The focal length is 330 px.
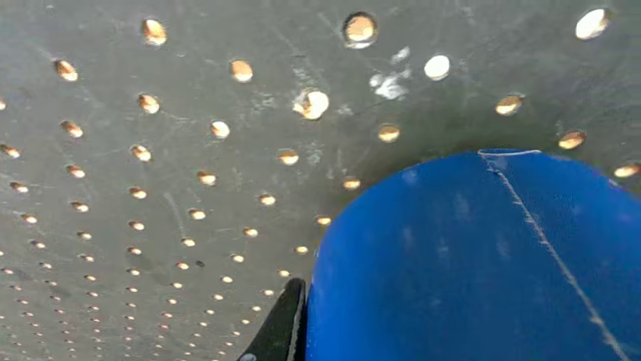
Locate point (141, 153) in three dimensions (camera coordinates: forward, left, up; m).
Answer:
(0.088, 0.048, 0.008)

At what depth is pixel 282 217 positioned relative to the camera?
0.101 meters

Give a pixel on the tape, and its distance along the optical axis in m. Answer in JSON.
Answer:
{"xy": [471, 262], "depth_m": 0.053}

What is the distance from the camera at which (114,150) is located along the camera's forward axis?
0.288 ft

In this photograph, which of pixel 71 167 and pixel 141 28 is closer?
pixel 141 28

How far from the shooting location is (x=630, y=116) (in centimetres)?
6.7

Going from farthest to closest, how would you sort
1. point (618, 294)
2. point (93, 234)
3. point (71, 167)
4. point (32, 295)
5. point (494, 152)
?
point (32, 295) → point (93, 234) → point (71, 167) → point (494, 152) → point (618, 294)

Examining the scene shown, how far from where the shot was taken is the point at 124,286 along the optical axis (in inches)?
5.81

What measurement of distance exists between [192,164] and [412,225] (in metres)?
0.059

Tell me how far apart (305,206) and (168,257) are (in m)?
0.064

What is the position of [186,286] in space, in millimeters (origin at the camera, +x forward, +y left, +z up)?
(142, 57, -45)

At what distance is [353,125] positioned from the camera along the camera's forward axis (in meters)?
0.075

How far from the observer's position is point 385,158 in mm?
81

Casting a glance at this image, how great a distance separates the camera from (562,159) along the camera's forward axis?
7.2cm

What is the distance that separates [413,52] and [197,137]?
5.4 cm

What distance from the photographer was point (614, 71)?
6.1 cm

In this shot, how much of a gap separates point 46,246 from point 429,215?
0.145m

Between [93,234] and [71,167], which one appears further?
[93,234]
